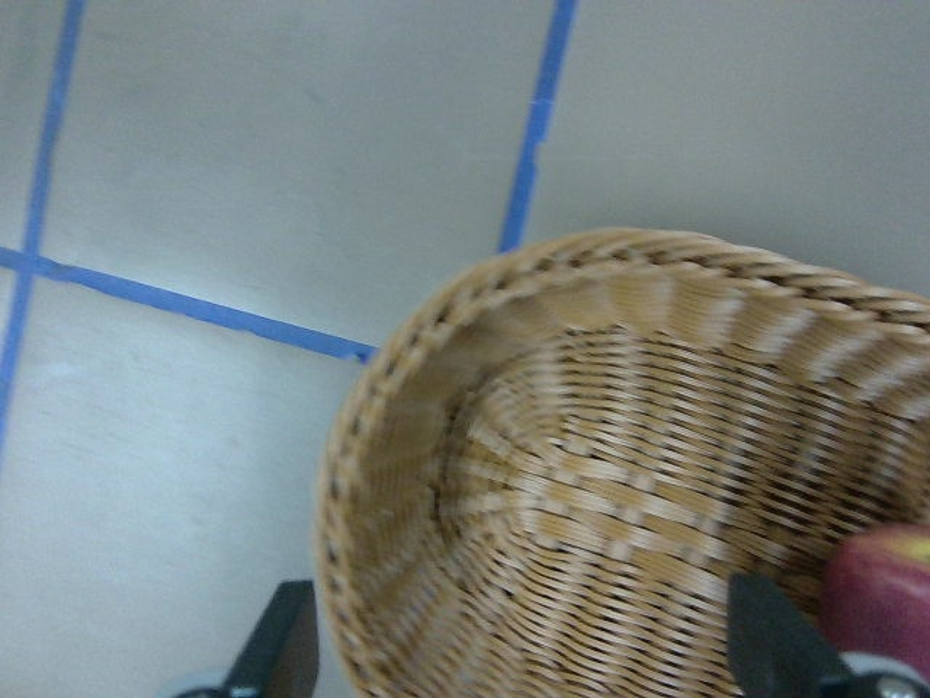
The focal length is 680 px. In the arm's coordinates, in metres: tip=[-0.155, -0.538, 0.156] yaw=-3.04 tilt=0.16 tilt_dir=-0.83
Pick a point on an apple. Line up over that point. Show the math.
Apple: pixel (876, 580)
Going straight down, the gripper lands at: (527, 480)
Gap right in the image: about 0.138 m
Gap up in the image: about -0.036 m
Image right, in the arm's axes = (cos(yaw), sin(yaw)) = (cos(-3.04), sin(-3.04)) = (-0.995, -0.101)
Image up, in the arm's axes = (-sin(yaw), cos(yaw)) = (0.101, -0.995)
Move = gap right * image right + gap up * image up = 0.138 * (-0.995, -0.101) + (-0.036) * (0.101, -0.995) = (-0.141, 0.022) m
Goal = tip + move = (-0.155, -0.538) + (-0.141, 0.022) = (-0.296, -0.516) m
Distance to move = sqrt((-0.141)^2 + 0.022^2) = 0.143 m
Lined up before moving (within 0.02 m)? 0.143 >= 0.02, so no
